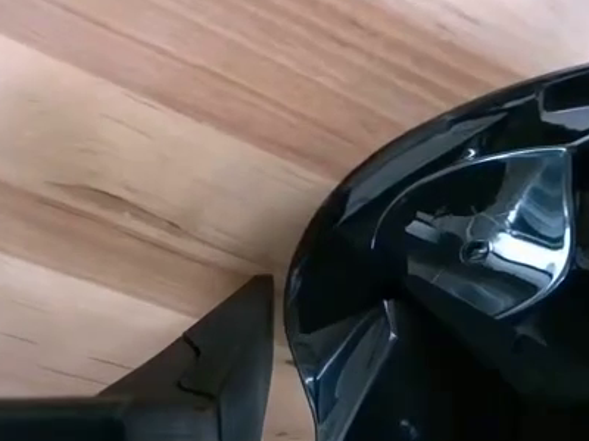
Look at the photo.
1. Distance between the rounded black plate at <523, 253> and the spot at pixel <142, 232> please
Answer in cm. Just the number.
8.0
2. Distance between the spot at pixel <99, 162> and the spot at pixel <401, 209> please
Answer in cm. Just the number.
6.0
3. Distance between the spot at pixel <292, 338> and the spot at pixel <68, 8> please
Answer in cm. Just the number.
7.7
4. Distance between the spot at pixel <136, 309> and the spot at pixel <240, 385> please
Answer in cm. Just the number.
4.9
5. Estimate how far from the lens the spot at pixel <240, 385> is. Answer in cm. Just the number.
7.1
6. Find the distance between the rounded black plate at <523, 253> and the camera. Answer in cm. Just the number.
10.0
